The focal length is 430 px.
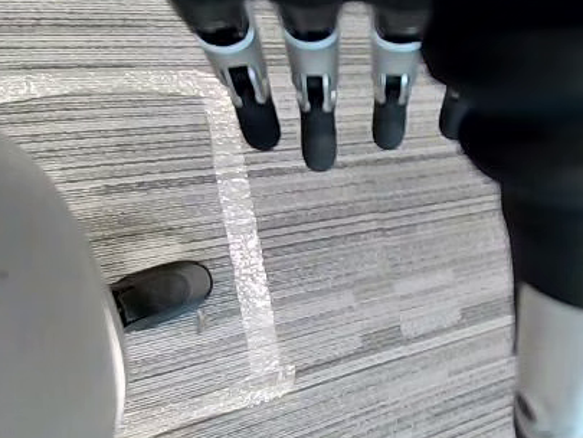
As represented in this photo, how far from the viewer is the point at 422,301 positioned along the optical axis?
0.638 metres

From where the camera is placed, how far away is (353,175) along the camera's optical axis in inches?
24.98

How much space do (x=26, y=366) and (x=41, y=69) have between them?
50.6cm

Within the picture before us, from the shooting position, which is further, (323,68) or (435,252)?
(435,252)

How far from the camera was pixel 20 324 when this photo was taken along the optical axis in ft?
0.501

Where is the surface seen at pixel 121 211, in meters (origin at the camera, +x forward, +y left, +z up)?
(0.566, 0.198, 0.009)

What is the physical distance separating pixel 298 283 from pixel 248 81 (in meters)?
0.479

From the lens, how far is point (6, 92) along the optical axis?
0.554 m

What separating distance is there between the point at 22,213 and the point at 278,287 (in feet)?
1.447

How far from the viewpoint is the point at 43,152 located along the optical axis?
1.821ft

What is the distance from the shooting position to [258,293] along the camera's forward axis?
58.9cm

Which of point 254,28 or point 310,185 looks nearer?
point 254,28

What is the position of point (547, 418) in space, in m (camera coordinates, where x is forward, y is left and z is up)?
(0.064, -0.042, -0.033)

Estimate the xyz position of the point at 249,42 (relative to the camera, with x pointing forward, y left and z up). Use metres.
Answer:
(0.121, 0.010, 0.047)

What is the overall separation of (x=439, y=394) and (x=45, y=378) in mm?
602

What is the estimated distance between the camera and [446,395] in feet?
2.068

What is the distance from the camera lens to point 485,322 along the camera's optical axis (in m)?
0.658

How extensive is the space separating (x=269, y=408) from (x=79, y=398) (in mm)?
449

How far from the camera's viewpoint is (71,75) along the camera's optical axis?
1.869ft

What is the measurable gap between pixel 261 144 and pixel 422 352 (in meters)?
0.549

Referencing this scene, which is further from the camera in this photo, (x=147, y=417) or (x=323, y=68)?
(x=147, y=417)
